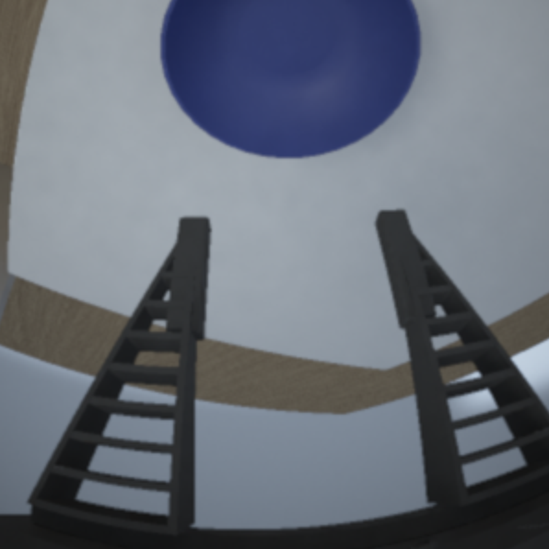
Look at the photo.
Please tell me the depth of the bowl at (x=290, y=43) as seen from the camera. Measure in mm. Answer in JSON.
Answer:
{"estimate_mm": 222}
Estimate the camera's range to the spot at (x=236, y=142). Measure in mm. Answer in JSON.
Answer:
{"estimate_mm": 251}
If you stretched a string from the spot at (x=236, y=142) straight to the spot at (x=433, y=39), how long would it be, in mm? Answer in JSON.
Answer:
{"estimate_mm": 166}
The spot at (x=269, y=23): less than 270 mm from camera? Answer in JSON.
Answer:
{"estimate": true}
How far from the bowl at (x=290, y=43) is the spot at (x=269, y=23), in mm? Answer in JSON.
Answer:
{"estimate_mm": 21}
